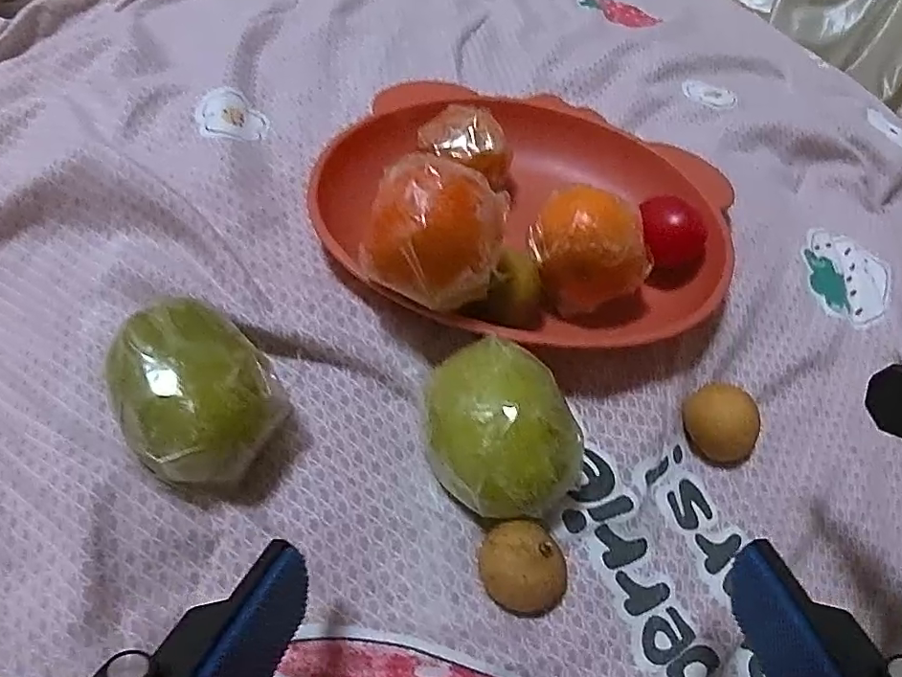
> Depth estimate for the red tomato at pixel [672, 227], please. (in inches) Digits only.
8.0
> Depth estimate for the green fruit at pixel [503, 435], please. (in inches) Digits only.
5.8
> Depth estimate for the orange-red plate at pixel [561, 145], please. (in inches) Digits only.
9.5
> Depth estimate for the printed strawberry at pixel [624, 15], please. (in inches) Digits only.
14.6
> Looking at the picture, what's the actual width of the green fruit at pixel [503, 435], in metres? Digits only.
0.039
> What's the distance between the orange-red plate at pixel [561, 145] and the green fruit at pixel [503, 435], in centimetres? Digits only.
15.5
